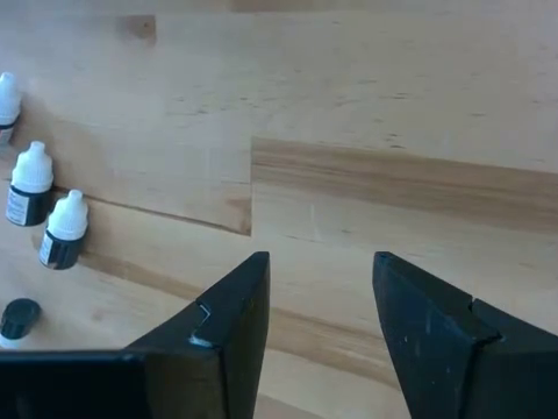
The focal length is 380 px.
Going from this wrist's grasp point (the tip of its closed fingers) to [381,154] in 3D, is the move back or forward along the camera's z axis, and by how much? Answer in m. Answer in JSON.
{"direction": "forward", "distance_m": 0.021}

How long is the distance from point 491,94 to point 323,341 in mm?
116

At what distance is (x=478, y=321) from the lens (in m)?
0.064

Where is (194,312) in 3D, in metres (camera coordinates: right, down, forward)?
(-0.015, 0.019, 0.071)

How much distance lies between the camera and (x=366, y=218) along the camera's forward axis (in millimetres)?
140

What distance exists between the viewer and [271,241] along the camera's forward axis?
0.161m

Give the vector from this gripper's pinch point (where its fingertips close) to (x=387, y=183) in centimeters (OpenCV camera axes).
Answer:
(2.3, -2.7, 2.3)

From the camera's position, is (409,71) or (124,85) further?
(124,85)

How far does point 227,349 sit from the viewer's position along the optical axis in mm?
61

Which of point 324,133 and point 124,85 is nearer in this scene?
point 324,133

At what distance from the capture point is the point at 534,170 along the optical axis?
111 mm

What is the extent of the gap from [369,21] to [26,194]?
0.608ft

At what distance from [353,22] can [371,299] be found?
10.1 centimetres

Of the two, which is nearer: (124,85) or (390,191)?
(390,191)

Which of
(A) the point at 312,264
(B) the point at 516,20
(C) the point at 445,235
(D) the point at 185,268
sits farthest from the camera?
(D) the point at 185,268

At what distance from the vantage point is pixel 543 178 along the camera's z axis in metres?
0.111

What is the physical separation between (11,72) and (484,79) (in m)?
0.220

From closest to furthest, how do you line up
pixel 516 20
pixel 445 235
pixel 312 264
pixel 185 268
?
pixel 516 20 < pixel 445 235 < pixel 312 264 < pixel 185 268

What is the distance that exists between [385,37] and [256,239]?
92mm

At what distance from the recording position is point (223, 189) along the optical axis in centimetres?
16.3

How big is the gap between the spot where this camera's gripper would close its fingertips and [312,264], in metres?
0.048

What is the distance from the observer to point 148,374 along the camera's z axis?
0.117ft

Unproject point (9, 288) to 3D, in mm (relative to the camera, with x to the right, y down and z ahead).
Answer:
(-187, 55, 271)

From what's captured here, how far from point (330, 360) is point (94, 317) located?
0.153 metres

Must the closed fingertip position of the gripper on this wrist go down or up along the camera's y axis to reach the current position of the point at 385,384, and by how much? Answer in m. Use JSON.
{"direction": "down", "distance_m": 0.056}

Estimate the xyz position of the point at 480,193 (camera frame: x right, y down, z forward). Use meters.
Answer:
(0.065, -0.005, 0.120)

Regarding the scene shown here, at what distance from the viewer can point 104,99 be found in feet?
0.581
